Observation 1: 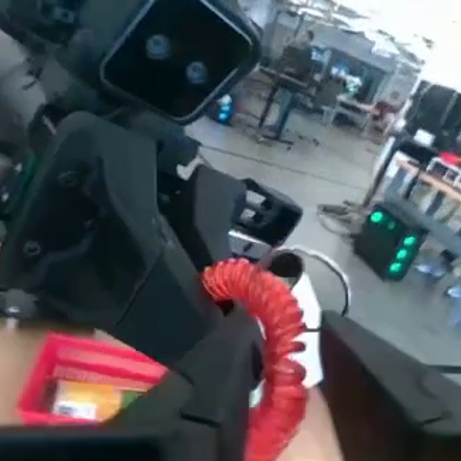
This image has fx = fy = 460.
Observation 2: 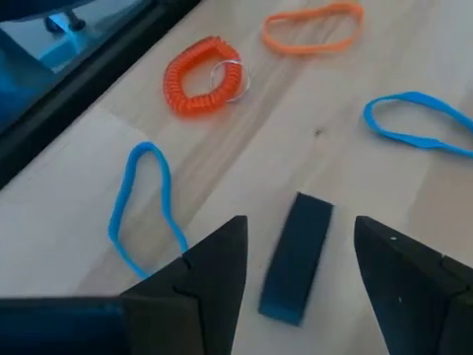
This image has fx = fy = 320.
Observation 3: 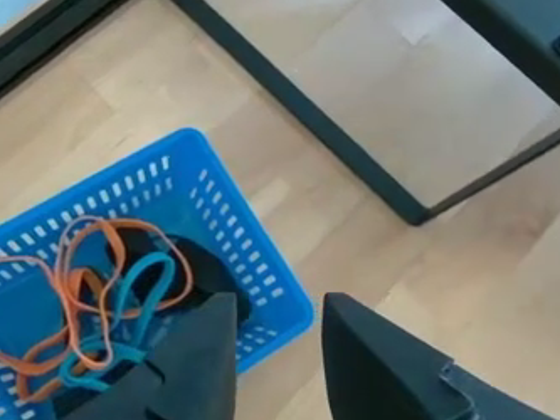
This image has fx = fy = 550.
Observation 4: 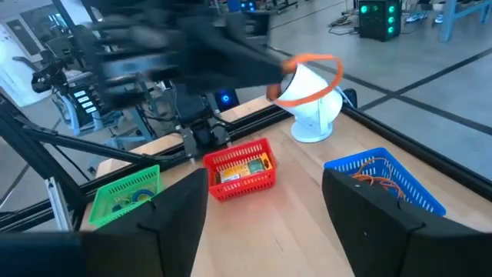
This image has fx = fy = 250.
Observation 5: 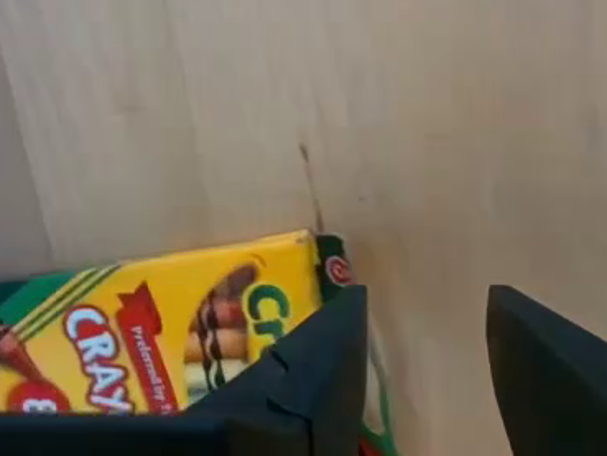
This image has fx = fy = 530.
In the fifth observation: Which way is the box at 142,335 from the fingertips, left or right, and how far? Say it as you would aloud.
seven centimetres left
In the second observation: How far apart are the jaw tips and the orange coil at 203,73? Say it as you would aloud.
thirteen centimetres
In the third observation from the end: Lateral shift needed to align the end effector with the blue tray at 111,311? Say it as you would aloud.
seven centimetres left
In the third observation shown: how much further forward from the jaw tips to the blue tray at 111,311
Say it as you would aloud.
fourteen centimetres
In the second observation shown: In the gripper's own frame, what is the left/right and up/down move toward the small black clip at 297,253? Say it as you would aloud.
zero centimetres left and three centimetres down
